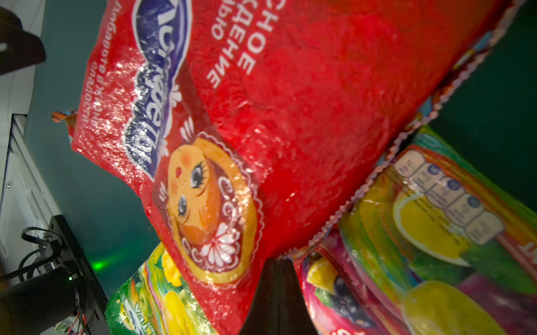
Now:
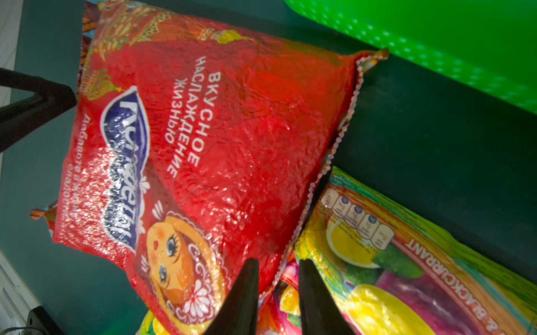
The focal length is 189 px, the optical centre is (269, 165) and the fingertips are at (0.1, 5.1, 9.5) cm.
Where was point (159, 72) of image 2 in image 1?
out of view
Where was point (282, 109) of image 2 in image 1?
[393, 7]
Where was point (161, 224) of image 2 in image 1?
[188, 148]
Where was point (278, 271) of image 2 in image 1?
[320, 232]
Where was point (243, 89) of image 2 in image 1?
out of view
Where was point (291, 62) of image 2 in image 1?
out of view
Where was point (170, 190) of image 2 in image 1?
[207, 104]
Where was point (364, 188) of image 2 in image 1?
[463, 160]
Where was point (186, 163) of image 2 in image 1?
[235, 68]
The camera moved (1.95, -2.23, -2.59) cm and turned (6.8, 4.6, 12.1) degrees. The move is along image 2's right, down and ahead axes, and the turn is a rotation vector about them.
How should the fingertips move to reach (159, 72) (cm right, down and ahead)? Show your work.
Same point in image 1: out of view, so can't triangulate
Depth ≈ 11.6 cm
Right of the camera ≈ -6.8 cm
Down from the camera ≈ -5.4 cm
Offset = (right, down, depth) - fingertips = (-6.8, -5.4, 11.6) - (0.1, 5.1, 9.5) = (-6.9, -10.5, 2.1) cm
Between the fingers? no
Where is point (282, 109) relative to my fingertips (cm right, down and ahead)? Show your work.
Same point in image 1: (393, 7)
Lens distortion: small
Without the rotation = (393, 7) rotated by (-6.8, -4.6, -12.1) degrees = (334, 29)
Parallax in y = 29 - 109 = -80 px
Pixels from centre = 29 - 165 = -136 px
Depth = (focal length * move down - pixels from centre * move ahead) / parallax = (189 * (-2.23) - (-136) * (-2.59)) / (-80) = (-421.47 - 352.24) / (-80) = -773.71 / (-80) = 9.7 cm
Right of the camera ≈ 0.6 cm
Down from the camera ≈ -2.7 cm
Offset = (right, down, depth) - fingertips = (0.6, -2.7, 9.7) - (0.1, 5.1, 9.5) = (0.5, -7.8, 0.2) cm
Between the fingers? no
